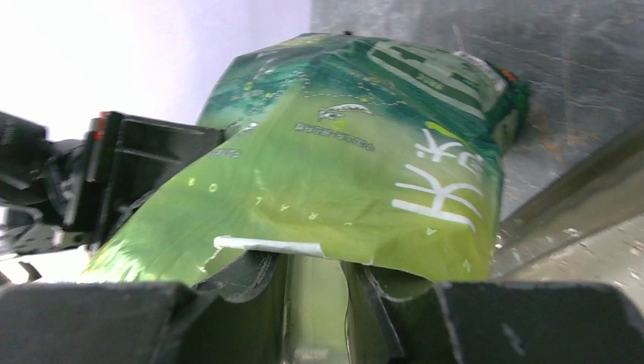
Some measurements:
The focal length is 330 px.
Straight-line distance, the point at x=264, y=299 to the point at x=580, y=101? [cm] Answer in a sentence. Going straight from the point at x=264, y=299 to the point at x=580, y=101 covers 23.3 centimetres.
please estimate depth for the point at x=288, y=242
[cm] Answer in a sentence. Along the camera's viewing axis, the point at x=288, y=242 is 9.4 centimetres out.
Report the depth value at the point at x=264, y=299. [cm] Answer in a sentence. The point at x=264, y=299 sits 7.1 centimetres from the camera.
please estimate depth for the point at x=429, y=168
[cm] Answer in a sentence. The range from the camera to the point at x=429, y=168 is 11.9 centimetres.
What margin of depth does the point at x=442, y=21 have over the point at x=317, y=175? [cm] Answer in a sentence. The extra depth of the point at x=442, y=21 over the point at x=317, y=175 is 18.4 centimetres.
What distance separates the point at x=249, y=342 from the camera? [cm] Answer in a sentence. Along the camera's viewing axis, the point at x=249, y=342 is 5.8 centimetres out.
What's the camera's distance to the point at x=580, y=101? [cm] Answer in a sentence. Along the camera's viewing axis, the point at x=580, y=101 is 20.4 centimetres out.
